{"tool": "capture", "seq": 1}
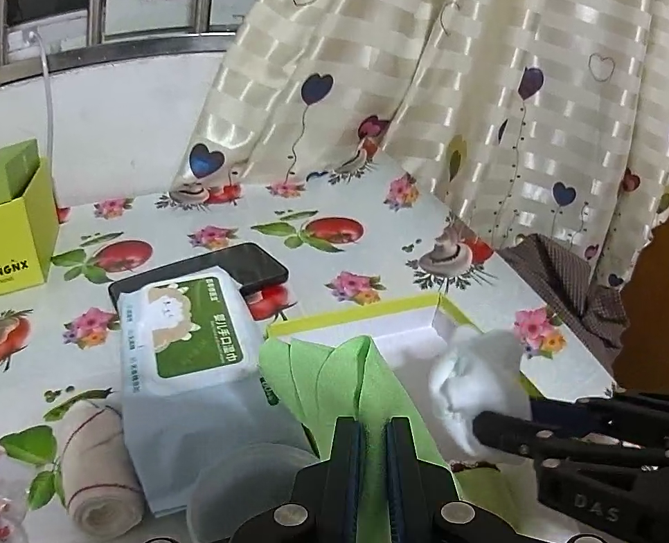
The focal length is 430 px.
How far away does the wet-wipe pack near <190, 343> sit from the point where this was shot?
8.8 inches
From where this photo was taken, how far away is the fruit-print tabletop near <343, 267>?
17.1 inches
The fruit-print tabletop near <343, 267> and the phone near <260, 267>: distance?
3.4 inches
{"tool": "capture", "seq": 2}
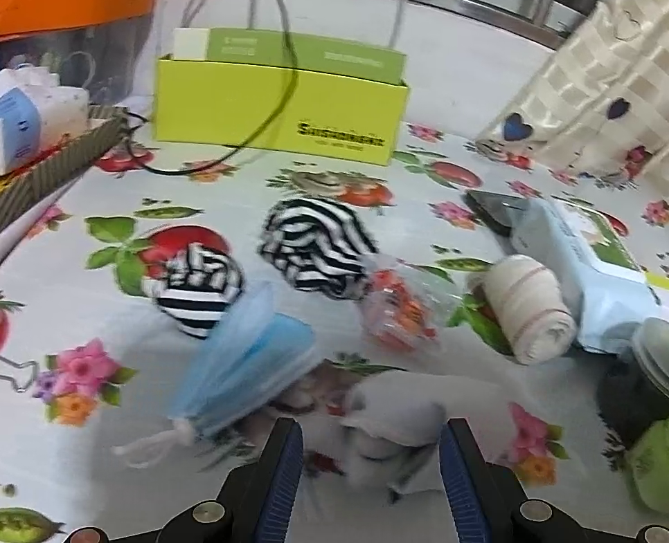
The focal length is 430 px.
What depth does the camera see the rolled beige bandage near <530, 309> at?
9.5 inches
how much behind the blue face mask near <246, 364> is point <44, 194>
5.2 inches
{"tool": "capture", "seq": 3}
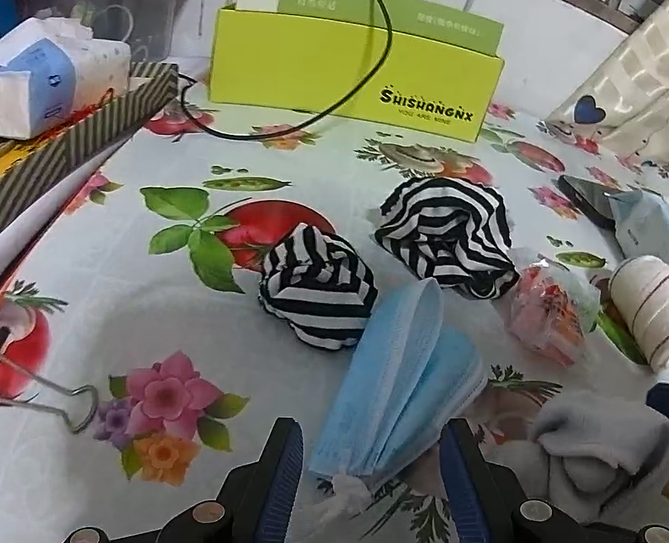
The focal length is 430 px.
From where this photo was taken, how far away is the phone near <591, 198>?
13.6 inches
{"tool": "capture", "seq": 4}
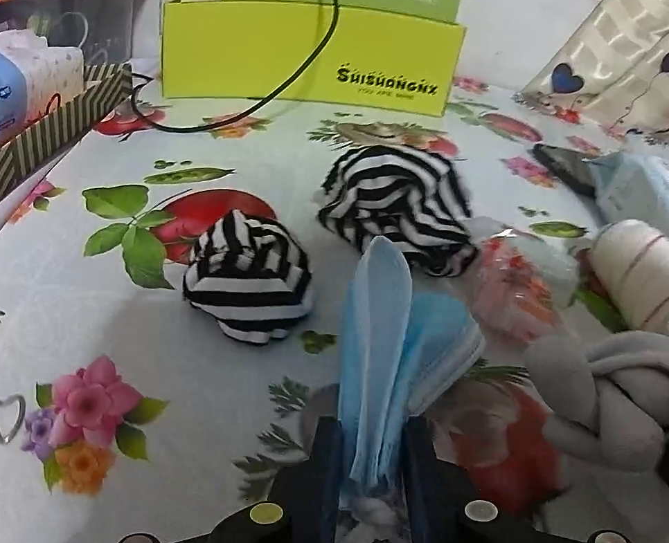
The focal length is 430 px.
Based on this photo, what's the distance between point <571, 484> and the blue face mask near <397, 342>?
3.6 inches
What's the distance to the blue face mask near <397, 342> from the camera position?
4.6 inches
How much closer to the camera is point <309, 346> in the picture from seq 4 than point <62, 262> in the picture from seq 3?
1.2 inches
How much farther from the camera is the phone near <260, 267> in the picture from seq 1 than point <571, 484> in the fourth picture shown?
10.9 inches
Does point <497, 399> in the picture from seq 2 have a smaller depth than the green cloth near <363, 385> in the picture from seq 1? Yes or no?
no
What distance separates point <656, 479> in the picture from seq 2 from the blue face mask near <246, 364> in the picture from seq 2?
8.9 inches
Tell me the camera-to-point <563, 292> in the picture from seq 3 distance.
7.6 inches
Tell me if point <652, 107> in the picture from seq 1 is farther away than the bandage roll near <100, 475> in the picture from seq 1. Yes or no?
yes
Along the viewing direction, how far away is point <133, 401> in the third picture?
5.8 inches
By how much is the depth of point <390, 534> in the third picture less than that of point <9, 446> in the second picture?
1.0 inches
